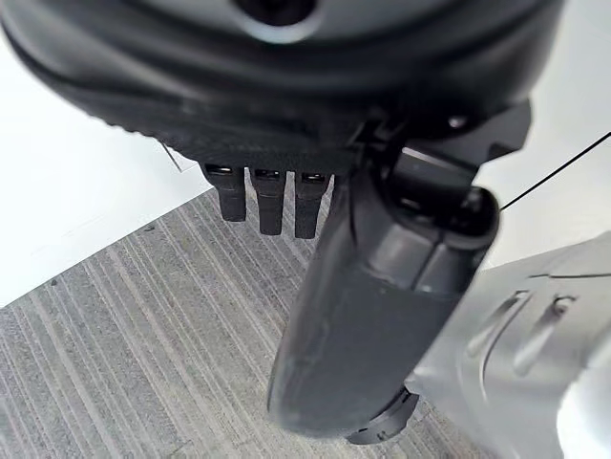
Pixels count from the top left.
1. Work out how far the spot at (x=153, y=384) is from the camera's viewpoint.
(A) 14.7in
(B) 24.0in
B
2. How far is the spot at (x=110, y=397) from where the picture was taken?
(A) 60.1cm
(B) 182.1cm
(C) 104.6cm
A
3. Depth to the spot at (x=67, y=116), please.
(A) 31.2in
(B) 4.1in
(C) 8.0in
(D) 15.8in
D
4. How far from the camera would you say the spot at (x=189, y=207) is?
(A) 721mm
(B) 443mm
A
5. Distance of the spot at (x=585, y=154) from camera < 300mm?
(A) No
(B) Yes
A
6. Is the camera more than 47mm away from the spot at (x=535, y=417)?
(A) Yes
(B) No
A
